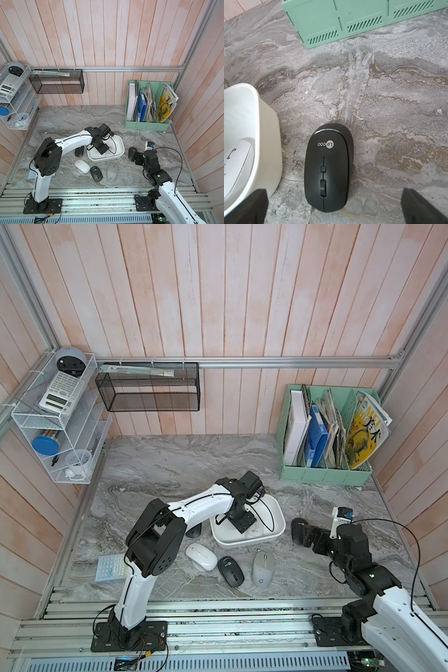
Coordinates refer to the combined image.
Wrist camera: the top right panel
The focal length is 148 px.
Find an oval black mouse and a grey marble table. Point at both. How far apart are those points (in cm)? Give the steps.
Oval black mouse: at (327, 164), depth ≈ 17.4 cm
Grey marble table: at (430, 119), depth ≈ 18.5 cm
Difference across the image ≈ 13.8 cm
Depth difference = 18.5 - 17.4 = 1.1 cm
Distance = √(difference across the image² + depth difference²) = √(13.8² + 1.1²) = 13.8 cm
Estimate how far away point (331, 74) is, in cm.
26.3
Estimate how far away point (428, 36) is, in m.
0.234
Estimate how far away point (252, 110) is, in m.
0.255
